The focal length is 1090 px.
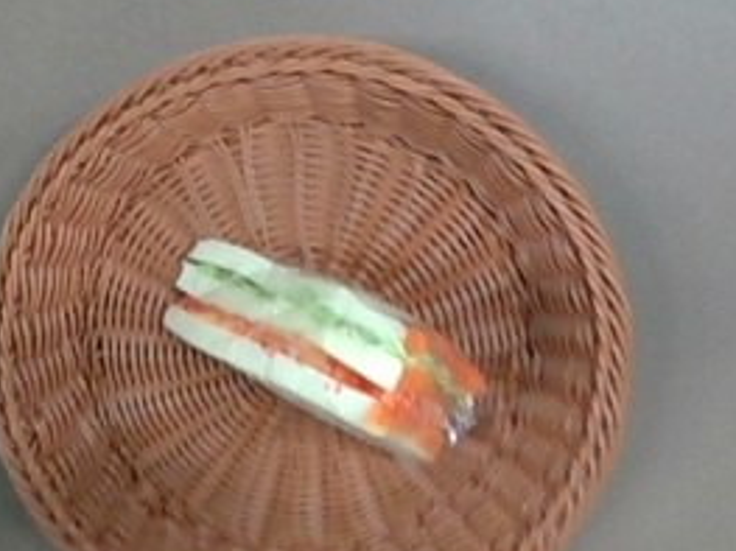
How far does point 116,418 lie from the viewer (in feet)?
1.761

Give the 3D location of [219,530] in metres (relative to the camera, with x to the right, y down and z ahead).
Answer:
(-0.077, 0.130, 0.550)

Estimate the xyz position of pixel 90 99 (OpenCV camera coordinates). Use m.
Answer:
(-0.135, -0.086, 0.518)

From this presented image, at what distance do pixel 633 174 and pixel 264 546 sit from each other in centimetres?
25.9

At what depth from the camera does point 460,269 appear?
1.719 ft

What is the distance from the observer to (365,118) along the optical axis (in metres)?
0.505

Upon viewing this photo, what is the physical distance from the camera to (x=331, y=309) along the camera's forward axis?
442 millimetres

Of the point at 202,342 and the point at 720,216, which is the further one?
the point at 720,216

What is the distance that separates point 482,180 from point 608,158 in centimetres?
6.7

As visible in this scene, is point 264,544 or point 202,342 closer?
point 202,342

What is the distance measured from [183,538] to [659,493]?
24.3cm

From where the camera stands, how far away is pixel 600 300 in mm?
486

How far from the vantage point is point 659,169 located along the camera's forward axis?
0.532 meters

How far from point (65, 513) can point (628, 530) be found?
284 millimetres

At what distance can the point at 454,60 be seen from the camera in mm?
519

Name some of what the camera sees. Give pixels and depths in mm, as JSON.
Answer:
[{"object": "sandwich", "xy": [326, 345], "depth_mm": 437}, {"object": "basket", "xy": [88, 437], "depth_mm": 529}]

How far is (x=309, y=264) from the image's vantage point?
520 mm
